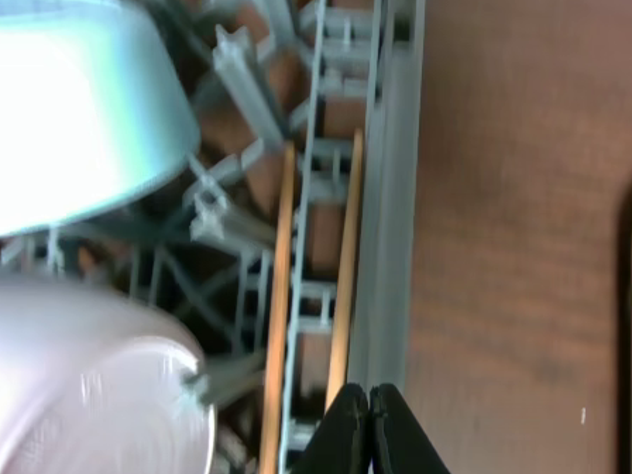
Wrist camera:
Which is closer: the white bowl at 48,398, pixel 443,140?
The white bowl at 48,398
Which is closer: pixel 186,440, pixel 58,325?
Pixel 58,325
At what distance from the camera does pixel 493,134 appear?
~228 mm
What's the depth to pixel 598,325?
~208 mm
